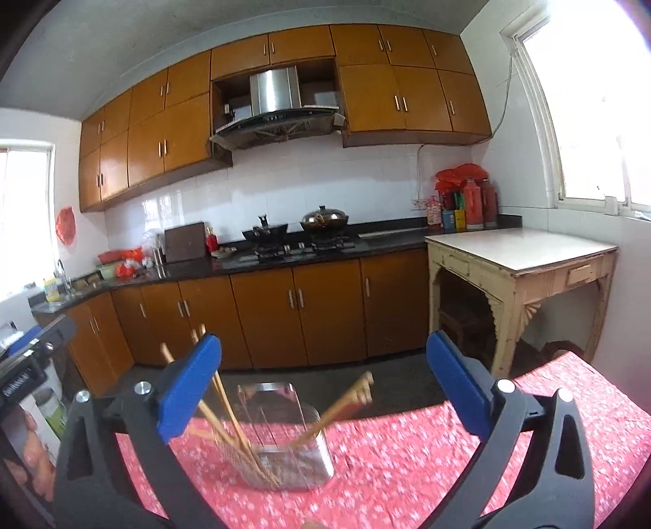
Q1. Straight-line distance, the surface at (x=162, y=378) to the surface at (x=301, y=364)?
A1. about 1.51 m

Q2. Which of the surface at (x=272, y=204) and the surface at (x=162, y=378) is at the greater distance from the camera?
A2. the surface at (x=272, y=204)

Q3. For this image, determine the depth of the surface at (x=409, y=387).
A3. about 1.19 m

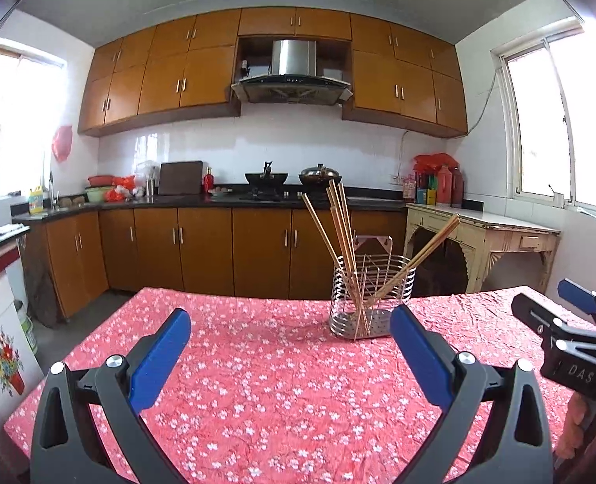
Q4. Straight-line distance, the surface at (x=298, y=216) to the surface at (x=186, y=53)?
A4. about 1.56 m

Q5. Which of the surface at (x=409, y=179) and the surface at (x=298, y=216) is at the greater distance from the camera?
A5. the surface at (x=409, y=179)

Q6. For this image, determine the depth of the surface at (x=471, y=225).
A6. about 0.80 m

